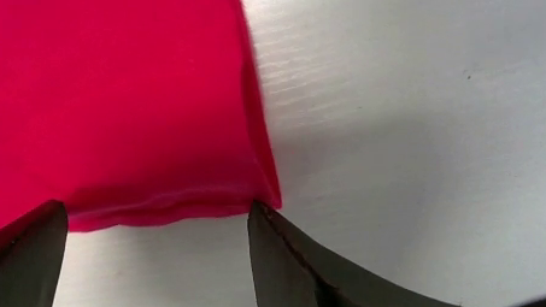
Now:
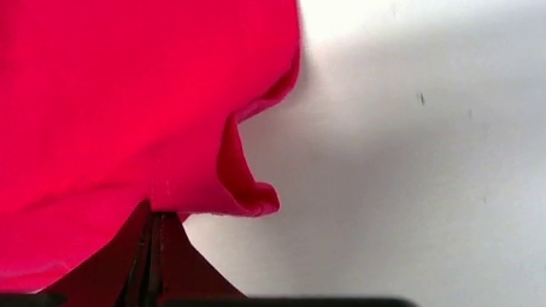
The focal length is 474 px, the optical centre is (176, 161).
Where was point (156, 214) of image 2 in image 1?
on the gripper
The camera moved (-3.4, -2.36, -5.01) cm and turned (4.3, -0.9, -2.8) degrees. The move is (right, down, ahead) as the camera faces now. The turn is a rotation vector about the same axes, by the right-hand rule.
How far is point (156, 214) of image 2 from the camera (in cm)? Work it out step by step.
Same point in image 1: it moves with the camera, so can't triangulate
Depth ~ 13.0 cm
